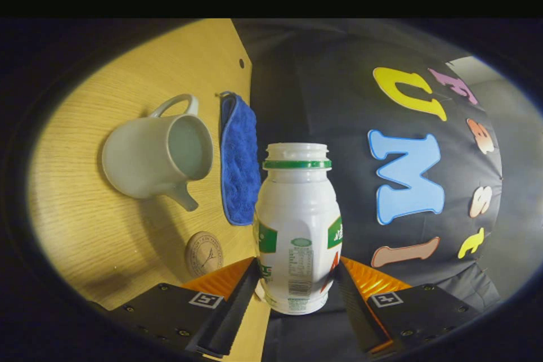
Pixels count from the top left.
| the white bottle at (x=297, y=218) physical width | 5.6 cm |
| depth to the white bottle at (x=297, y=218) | 9.3 cm |
